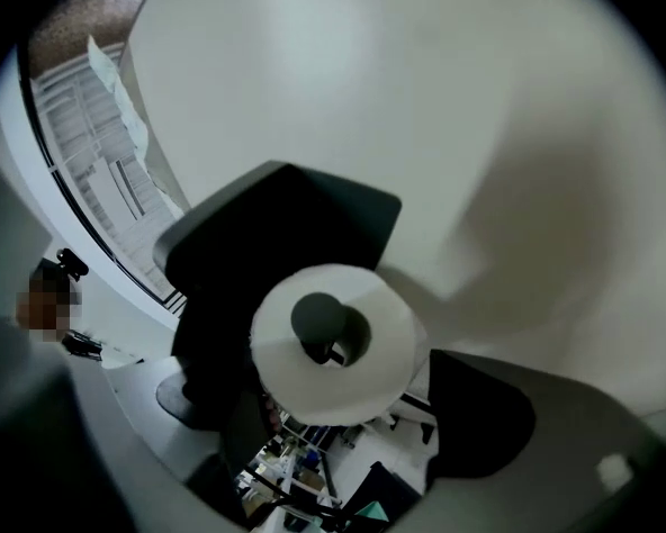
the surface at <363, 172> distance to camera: 103 mm
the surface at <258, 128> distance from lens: 104 mm
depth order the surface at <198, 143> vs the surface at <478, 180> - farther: the surface at <198, 143>
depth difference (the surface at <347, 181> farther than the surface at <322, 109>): 35 mm
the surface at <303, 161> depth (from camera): 116 mm
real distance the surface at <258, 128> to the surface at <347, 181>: 83 mm
